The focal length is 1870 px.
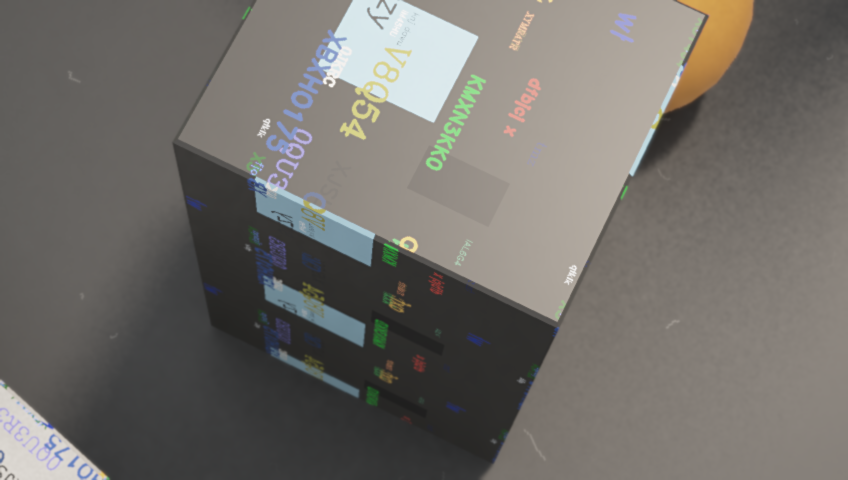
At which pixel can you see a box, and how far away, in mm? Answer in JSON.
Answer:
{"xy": [421, 187], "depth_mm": 332}

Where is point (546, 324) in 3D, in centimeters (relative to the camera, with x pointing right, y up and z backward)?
(2.1, -1.5, -32.7)

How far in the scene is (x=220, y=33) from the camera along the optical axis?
478 mm

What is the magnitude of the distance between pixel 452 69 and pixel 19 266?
162 mm

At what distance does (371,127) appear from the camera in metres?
0.335

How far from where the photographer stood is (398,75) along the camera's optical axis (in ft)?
1.109

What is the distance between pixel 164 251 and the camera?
46.0 cm

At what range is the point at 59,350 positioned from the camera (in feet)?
1.480

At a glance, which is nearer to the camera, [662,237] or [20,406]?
[20,406]

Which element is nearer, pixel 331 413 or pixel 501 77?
pixel 501 77

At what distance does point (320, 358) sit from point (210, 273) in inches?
1.54

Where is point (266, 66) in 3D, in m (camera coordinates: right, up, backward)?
(-0.028, 0.031, -0.337)

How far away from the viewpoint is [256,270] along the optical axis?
0.386 metres

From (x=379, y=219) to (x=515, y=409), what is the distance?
0.254ft

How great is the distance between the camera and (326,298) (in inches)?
14.99

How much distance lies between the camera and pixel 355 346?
0.406 metres

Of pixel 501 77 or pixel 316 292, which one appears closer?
pixel 501 77

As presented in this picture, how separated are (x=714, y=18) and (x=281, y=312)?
122mm
